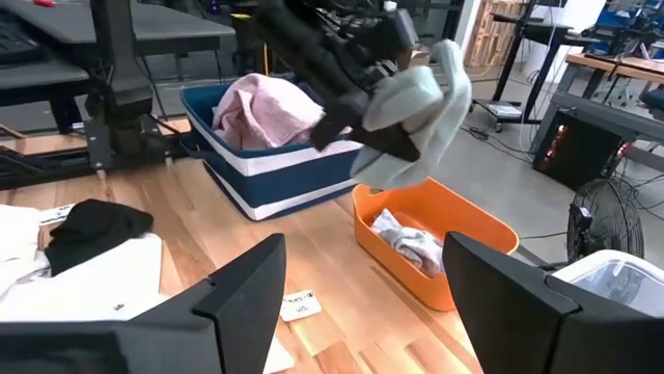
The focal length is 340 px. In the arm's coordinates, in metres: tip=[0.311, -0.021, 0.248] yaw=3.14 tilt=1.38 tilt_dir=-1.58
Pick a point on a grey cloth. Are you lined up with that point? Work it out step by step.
Grey cloth: at (410, 244)
Going straight down, the gripper lands: below the picture
Error right in the picture ≈ 0.088 m
Error up in the picture ≈ 0.236 m
Picture right, in the arm's axes = (cos(yaw), sin(yaw)) = (cos(3.14), sin(3.14)) = (-1.000, 0.002)
Picture up, in the arm's axes = (-sin(yaw), cos(yaw)) = (-0.002, -1.000)
Move = error right × picture right + error up × picture up = 0.088 × (-1.000, 0.002) + 0.236 × (-0.002, -1.000) = (-0.088, -0.236) m
Target = tip + move = (0.311, -0.021) + (-0.088, -0.236) = (0.223, -0.257) m
Distance to move = √((-0.088)² + (-0.236)²) = 0.252 m
Lined up (within 0.02 m)? 0.252 ≥ 0.02, so no
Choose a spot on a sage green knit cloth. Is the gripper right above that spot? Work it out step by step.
Sage green knit cloth: at (415, 104)
Going straight down, the gripper lands: below the picture
Error right in the picture ≈ 0.052 m
Error up in the picture ≈ 0.183 m
Picture right, in the arm's axes = (cos(yaw), sin(yaw)) = (cos(3.14), sin(3.14)) = (-1.000, 0.002)
Picture up, in the arm's axes = (-sin(yaw), cos(yaw)) = (-0.002, -1.000)
Move = error right × picture right + error up × picture up = 0.052 × (-1.000, 0.002) + 0.183 × (-0.002, -1.000) = (-0.052, -0.183) m
Target = tip + move = (0.311, -0.021) + (-0.052, -0.183) = (0.259, -0.204) m
Distance to move = √((-0.052)² + (-0.183)²) = 0.190 m
Lined up (within 0.02 m)? 0.190 ≥ 0.02, so no
